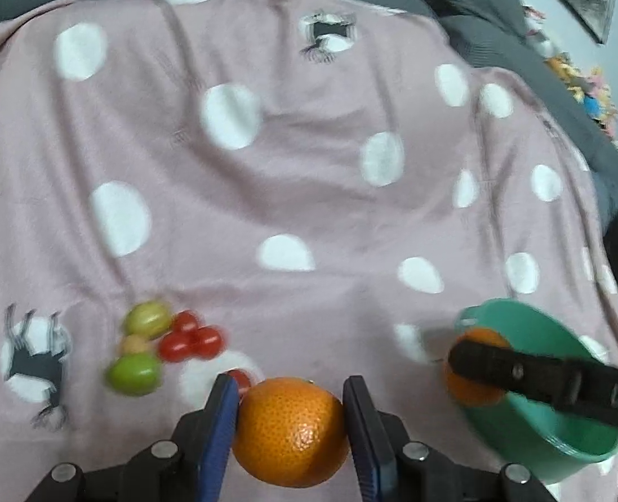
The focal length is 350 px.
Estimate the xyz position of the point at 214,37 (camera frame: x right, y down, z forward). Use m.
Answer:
(-0.097, -0.237, 0.316)

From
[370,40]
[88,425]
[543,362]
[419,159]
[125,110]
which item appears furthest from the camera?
[419,159]

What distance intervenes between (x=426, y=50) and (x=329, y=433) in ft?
1.669

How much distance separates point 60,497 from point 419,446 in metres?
0.089

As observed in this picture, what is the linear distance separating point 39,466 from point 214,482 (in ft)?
0.666

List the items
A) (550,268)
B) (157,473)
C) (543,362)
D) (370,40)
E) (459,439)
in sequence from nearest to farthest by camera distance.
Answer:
(157,473) → (543,362) → (459,439) → (370,40) → (550,268)

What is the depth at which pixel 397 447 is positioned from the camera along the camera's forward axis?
77mm

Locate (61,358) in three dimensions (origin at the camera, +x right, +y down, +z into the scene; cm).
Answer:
(-20.2, 8.1, 21.9)

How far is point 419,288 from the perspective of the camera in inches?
18.18

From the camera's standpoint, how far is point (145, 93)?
11.94 inches

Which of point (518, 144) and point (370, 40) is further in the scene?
point (518, 144)

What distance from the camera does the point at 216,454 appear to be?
0.247ft

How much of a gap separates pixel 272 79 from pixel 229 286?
0.228m

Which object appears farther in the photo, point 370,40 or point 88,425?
point 370,40

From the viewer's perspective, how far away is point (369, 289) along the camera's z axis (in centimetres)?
36.8

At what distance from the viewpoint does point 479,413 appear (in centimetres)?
22.7

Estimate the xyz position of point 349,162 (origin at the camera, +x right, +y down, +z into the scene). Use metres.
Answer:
(0.050, -0.109, 0.414)

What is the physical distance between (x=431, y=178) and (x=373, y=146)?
0.124m

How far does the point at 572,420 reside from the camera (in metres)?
0.273

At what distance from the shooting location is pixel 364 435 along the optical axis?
0.271 feet

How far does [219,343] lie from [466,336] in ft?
0.660

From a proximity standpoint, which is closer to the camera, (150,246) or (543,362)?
(543,362)

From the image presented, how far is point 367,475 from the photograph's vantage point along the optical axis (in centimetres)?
7.2
